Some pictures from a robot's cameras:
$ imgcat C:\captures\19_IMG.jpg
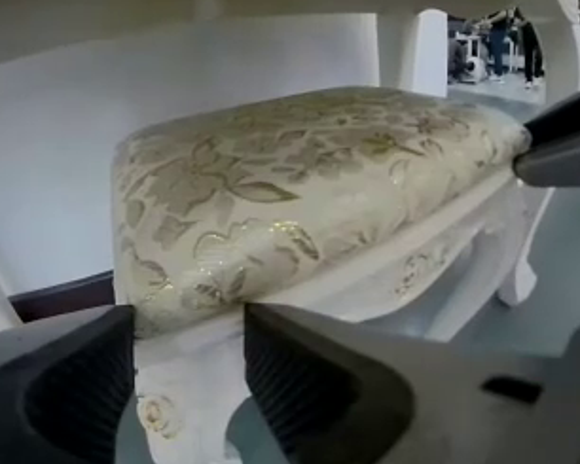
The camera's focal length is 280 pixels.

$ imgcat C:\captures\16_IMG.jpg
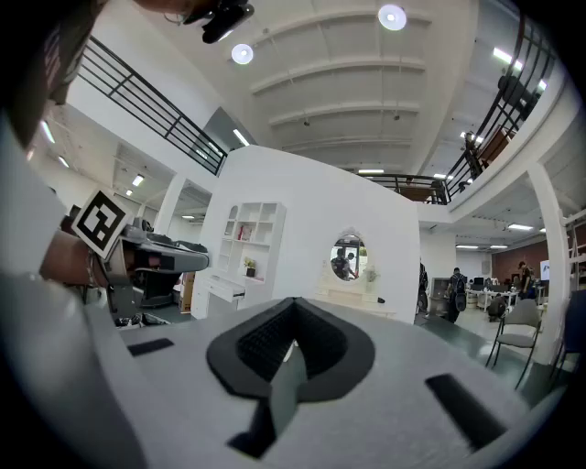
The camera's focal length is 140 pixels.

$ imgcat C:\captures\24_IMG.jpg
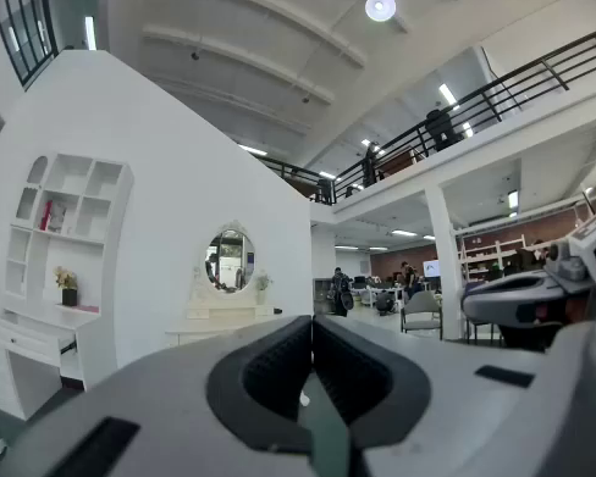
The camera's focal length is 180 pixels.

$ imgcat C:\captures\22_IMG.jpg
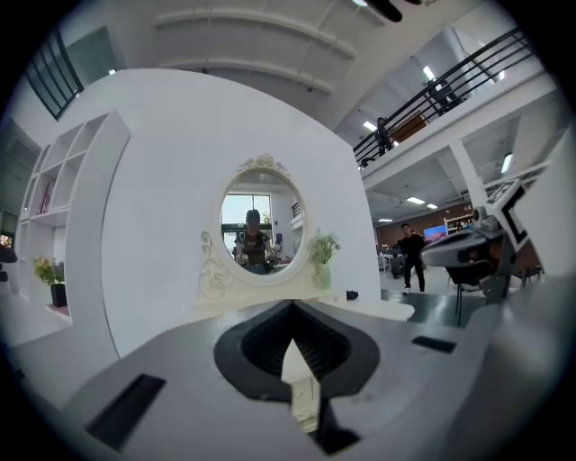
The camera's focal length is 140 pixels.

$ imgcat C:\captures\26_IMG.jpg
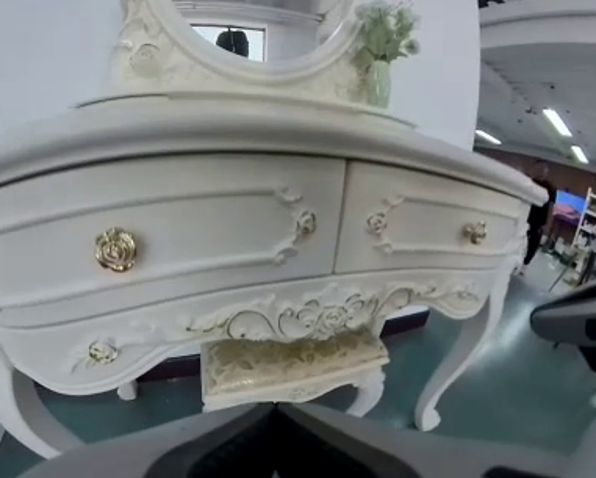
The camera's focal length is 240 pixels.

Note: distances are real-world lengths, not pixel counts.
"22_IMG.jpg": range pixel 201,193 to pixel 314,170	715 mm.
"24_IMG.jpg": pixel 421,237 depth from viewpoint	5925 mm.
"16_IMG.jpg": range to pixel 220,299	1599 mm.
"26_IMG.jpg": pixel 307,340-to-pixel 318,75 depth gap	141 mm.
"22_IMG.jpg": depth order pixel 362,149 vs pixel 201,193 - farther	Pixel 362,149.
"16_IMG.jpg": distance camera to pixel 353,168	5598 mm.
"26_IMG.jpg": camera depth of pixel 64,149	109 mm.
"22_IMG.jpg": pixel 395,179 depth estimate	2640 mm.
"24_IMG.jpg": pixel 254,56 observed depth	3353 mm.
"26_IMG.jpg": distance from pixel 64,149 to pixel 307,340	417 mm.
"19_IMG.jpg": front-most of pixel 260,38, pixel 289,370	Pixel 289,370.
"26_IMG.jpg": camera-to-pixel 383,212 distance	256 mm.
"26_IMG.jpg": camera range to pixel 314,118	180 mm.
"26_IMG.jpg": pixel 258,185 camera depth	195 mm.
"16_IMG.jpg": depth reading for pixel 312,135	4988 mm.
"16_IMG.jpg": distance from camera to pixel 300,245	1905 mm.
